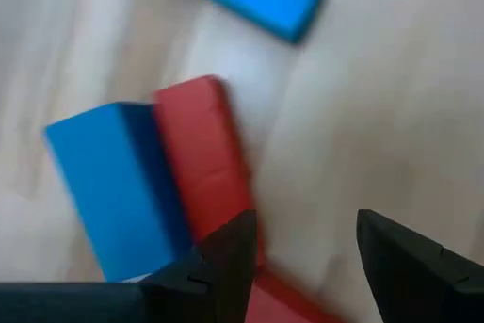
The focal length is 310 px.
Q: Going sideways, which direction moves the gripper toward the blue block at [114, 187]: right or left?
A) left B) right
A: A)
Q: The red block at [202, 153] left of the jaws?
A) Yes B) No
A: A)
